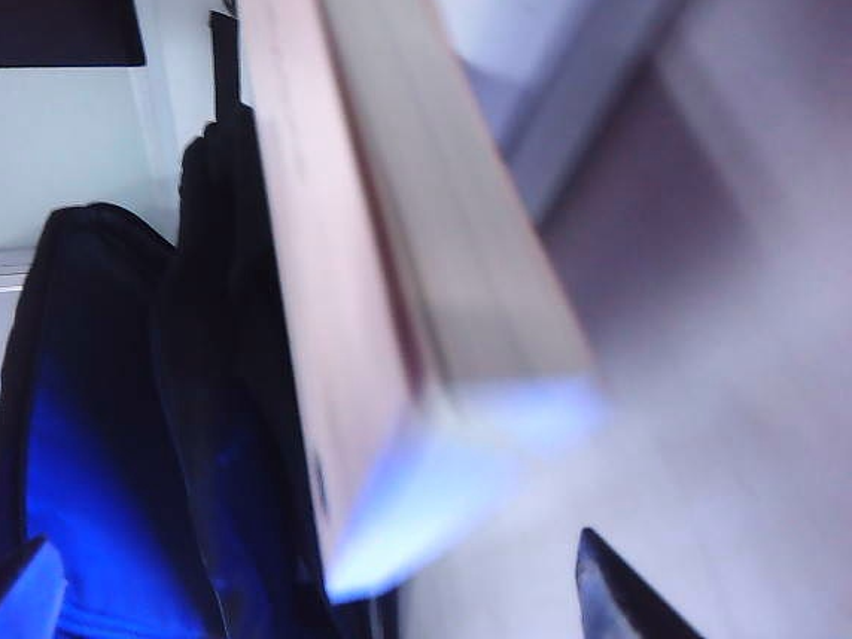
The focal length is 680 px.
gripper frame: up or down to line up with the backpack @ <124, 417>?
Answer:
Down
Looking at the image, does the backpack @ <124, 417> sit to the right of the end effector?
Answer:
No
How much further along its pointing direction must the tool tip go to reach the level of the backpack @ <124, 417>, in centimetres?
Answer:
~27.1 cm
